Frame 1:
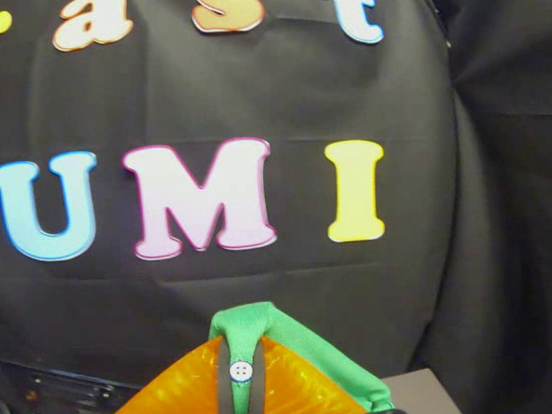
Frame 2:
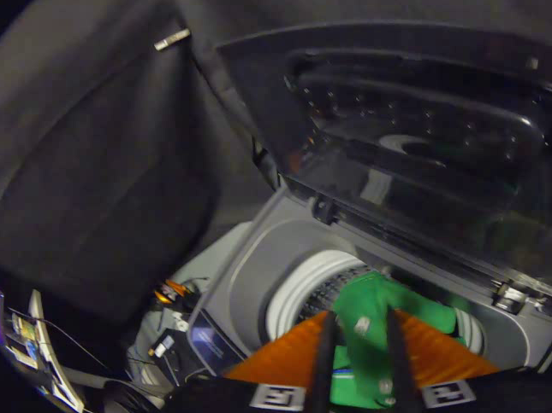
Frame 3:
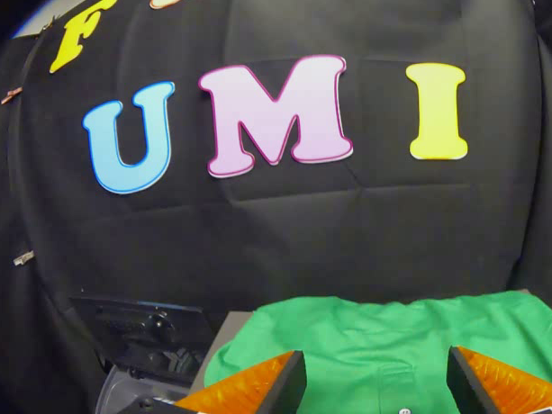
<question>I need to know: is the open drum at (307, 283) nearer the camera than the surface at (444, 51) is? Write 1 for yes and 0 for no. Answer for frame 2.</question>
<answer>0</answer>
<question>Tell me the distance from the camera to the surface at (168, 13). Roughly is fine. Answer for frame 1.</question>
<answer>Close to 69 centimetres.</answer>
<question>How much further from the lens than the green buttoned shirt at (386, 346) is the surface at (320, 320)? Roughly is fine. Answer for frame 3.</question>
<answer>Looks like 5 centimetres.</answer>
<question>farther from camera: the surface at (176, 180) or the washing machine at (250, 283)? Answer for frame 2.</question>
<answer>It's the surface at (176, 180).</answer>
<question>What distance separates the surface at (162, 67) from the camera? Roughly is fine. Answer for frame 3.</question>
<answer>Approximately 69 centimetres.</answer>
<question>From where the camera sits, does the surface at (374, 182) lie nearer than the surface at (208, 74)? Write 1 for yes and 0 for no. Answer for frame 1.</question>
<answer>0</answer>
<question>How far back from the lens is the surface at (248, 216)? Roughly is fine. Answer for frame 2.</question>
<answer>I'd say 136 centimetres.</answer>
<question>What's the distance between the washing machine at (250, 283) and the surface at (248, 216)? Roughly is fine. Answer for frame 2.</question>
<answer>Looks like 102 centimetres.</answer>
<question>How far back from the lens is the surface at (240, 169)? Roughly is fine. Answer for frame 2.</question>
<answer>It's roughly 115 centimetres from the lens.</answer>
